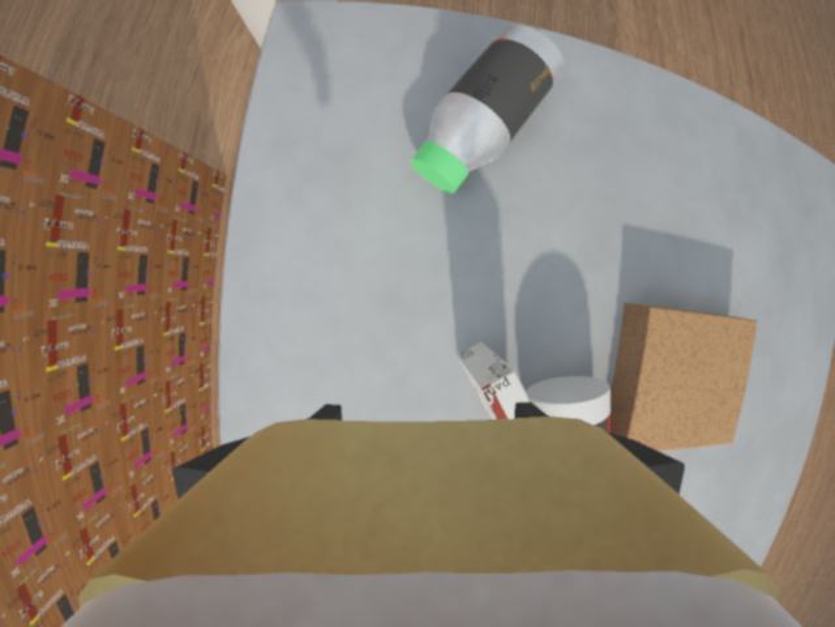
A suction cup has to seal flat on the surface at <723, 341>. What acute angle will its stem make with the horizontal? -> 90 deg
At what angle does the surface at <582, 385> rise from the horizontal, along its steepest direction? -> 90 deg
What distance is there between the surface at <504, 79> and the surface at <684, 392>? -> 0.225 m
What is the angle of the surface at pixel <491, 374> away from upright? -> 0 deg
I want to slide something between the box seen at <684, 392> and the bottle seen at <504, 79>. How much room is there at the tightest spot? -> 0.128 m
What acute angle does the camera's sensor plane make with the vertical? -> 84 deg
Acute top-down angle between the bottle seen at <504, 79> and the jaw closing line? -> 53 deg
